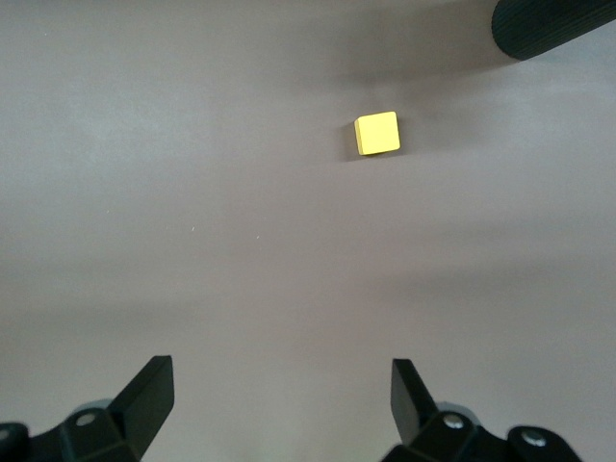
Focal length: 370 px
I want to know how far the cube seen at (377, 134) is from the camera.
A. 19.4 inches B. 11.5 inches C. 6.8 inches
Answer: A. 19.4 inches
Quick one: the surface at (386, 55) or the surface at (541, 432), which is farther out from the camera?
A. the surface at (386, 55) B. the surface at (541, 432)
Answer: A. the surface at (386, 55)
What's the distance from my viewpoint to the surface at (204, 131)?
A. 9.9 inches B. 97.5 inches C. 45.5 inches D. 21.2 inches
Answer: D. 21.2 inches
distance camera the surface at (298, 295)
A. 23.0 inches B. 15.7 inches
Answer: A. 23.0 inches
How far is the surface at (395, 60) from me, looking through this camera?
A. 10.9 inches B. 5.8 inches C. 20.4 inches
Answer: C. 20.4 inches
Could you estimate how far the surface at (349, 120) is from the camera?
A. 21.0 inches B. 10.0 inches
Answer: A. 21.0 inches
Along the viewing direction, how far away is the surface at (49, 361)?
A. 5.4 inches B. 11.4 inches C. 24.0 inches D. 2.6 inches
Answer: C. 24.0 inches
